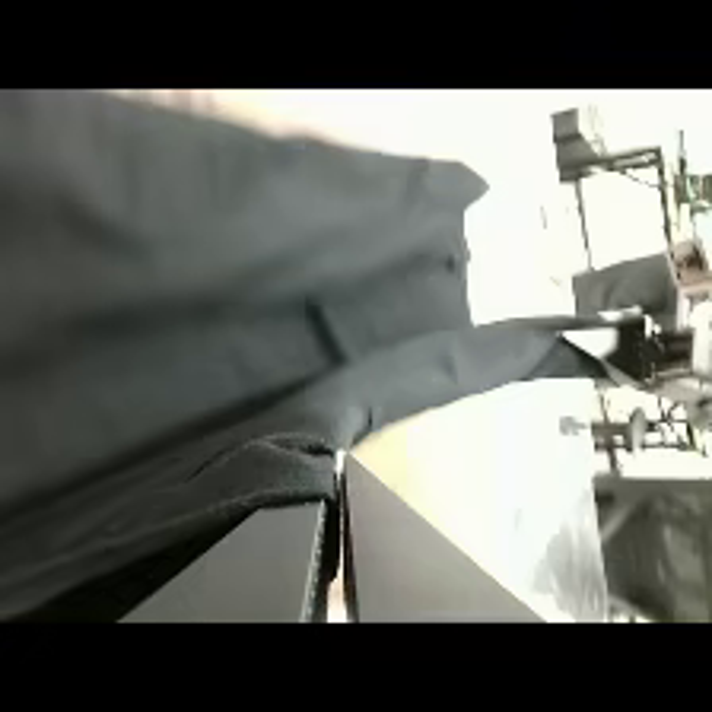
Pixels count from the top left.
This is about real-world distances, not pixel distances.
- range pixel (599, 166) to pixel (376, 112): 90.3 inches
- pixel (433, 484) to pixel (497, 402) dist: 7.5 inches
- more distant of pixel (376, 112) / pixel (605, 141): Pixel (605, 141)
